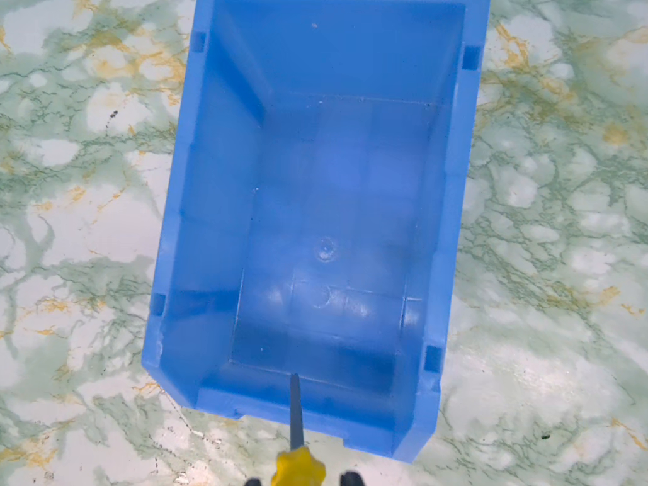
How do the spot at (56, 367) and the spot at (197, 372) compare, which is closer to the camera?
the spot at (197, 372)
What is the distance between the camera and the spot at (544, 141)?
32 centimeters
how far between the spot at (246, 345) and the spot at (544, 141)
25 centimeters
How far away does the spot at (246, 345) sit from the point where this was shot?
31 centimeters
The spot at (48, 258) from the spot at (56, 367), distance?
9 centimeters
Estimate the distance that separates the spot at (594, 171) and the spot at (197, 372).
29 centimeters
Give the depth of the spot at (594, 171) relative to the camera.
32 centimeters
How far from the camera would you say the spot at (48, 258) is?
34 centimeters
